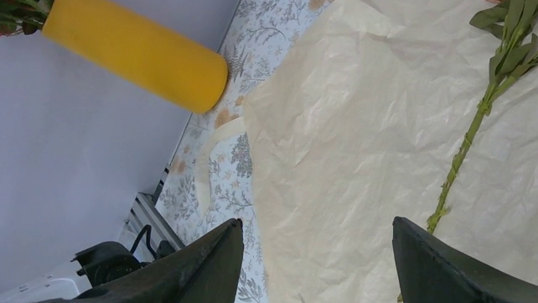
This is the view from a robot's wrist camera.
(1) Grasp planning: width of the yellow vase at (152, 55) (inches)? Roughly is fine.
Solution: 4 inches.
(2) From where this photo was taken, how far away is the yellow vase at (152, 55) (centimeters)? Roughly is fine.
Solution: 57 centimeters.
